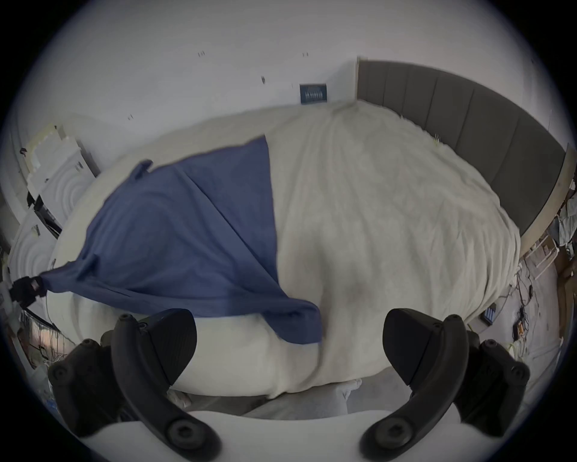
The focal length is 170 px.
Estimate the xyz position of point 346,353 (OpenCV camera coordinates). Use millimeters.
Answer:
(65, 136, 151)

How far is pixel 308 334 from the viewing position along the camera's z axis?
0.161m

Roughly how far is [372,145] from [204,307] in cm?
50.1

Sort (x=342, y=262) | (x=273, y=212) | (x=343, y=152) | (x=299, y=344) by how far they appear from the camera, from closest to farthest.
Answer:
(x=299, y=344) < (x=342, y=262) < (x=273, y=212) < (x=343, y=152)

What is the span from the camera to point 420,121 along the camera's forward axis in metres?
0.412

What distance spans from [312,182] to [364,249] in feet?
0.520

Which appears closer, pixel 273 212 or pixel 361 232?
pixel 361 232

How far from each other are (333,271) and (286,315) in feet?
0.260

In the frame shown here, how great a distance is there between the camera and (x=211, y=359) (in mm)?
153

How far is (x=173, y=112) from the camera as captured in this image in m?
0.775

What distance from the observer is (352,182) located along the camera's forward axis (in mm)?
299

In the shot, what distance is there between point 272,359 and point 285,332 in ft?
0.120

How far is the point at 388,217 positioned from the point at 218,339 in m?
0.297

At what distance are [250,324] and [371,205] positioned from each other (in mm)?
255

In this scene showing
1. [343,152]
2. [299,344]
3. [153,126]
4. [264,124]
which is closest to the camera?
[299,344]

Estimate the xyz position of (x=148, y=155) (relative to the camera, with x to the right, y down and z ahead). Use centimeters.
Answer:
(-68.7, -36.9, 59.7)

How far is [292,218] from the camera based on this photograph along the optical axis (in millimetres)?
261

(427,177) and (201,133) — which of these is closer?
(427,177)

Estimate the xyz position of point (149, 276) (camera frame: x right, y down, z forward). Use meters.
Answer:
(-0.228, 0.075, 0.214)

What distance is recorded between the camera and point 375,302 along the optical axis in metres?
0.176

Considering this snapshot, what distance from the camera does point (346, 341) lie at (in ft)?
0.519

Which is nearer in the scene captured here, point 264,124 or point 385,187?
point 385,187

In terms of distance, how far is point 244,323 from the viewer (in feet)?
0.587
